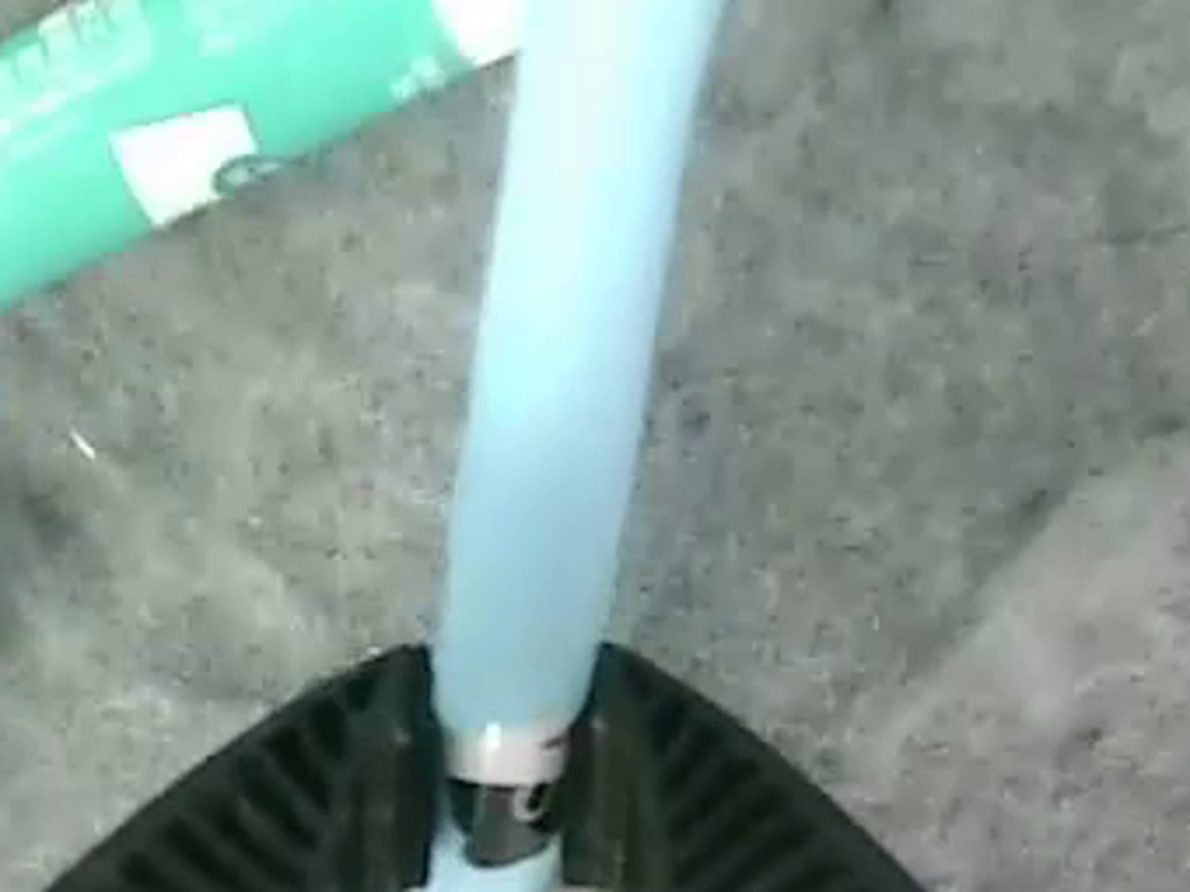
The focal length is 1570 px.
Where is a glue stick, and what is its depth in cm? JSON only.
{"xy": [120, 99], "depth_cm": 13.3}
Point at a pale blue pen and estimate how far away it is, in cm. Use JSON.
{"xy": [589, 204], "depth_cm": 10.5}
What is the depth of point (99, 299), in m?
0.154
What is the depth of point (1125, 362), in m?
0.156
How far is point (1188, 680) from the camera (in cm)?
16.6
